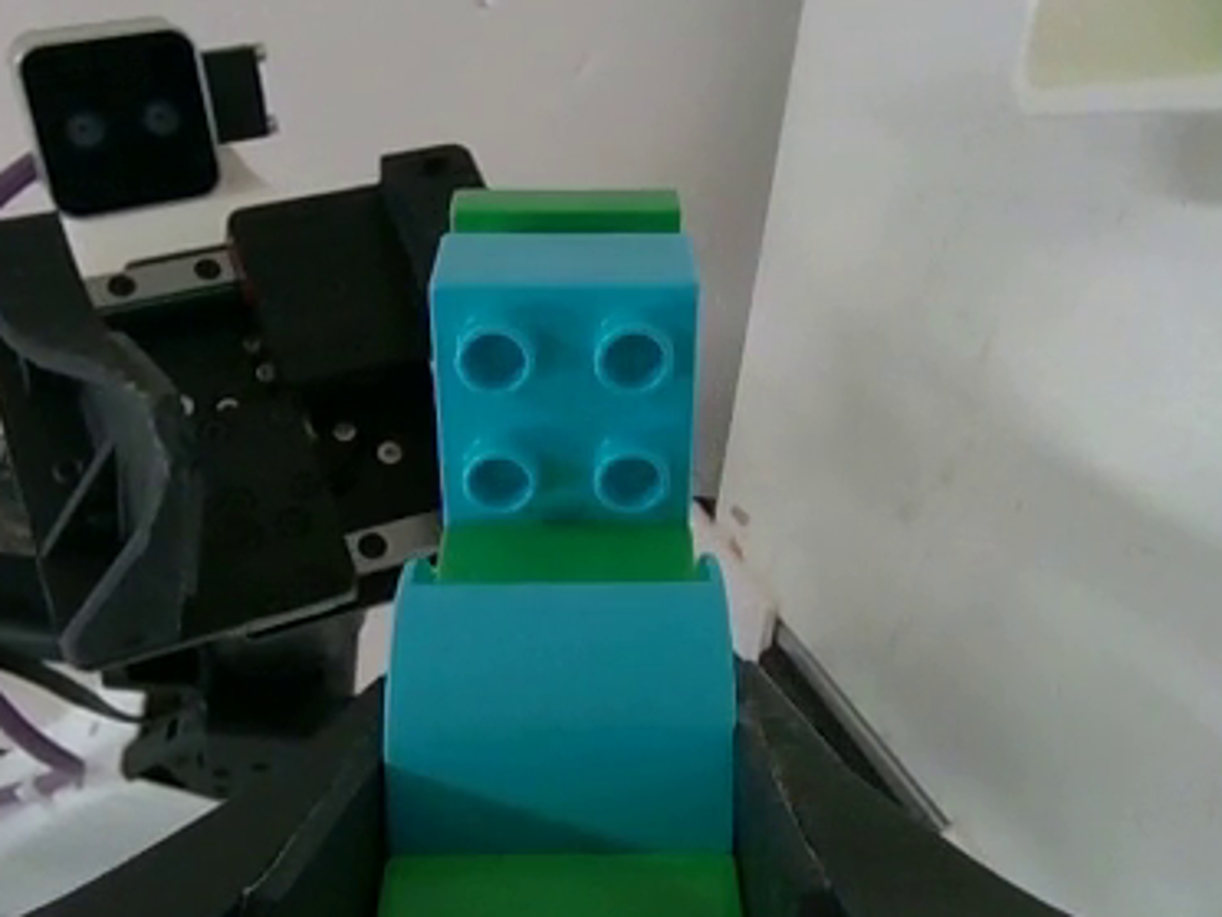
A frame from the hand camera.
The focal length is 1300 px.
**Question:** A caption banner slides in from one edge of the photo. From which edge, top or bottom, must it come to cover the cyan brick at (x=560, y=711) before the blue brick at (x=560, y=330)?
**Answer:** Bottom.

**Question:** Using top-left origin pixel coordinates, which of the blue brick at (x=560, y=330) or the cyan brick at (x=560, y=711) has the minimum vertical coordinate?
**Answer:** The blue brick.

